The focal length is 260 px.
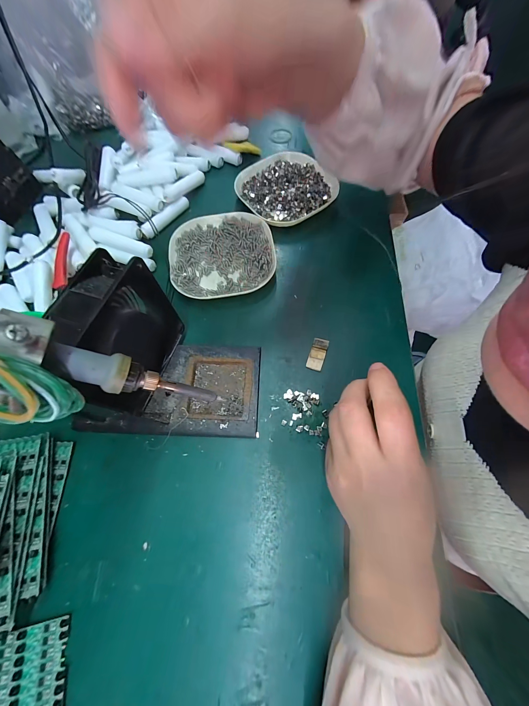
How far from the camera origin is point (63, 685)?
8.02 inches

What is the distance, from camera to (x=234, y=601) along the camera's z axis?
223 millimetres

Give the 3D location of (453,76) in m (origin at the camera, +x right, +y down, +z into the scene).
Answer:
(0.173, -0.253, 0.235)

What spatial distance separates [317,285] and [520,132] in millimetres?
214

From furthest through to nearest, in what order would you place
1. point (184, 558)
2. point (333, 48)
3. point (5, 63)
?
point (5, 63) → point (184, 558) → point (333, 48)

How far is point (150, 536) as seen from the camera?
244 millimetres

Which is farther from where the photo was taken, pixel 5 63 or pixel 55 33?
pixel 5 63

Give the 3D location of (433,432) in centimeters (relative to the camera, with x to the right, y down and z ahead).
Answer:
(17.9, 8.4, 27.1)

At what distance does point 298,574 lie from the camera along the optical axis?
0.227m

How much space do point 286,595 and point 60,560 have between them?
0.692 feet

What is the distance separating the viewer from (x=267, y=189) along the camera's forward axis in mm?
405

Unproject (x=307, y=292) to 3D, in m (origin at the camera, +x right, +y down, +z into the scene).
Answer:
(0.058, -0.083, 0.349)

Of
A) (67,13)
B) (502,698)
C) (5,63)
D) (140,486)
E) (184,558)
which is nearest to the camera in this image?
(184,558)

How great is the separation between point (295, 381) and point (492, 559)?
215 millimetres

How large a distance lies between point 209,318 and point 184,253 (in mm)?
109

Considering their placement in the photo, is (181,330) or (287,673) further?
(181,330)

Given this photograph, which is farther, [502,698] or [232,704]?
[502,698]

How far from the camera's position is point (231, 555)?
9.24 inches

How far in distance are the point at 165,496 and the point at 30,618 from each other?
13.6 cm

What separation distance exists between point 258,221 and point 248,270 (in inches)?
3.15

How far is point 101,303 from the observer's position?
0.190 metres

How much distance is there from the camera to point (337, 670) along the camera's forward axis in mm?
171

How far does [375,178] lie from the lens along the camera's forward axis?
26.3 cm
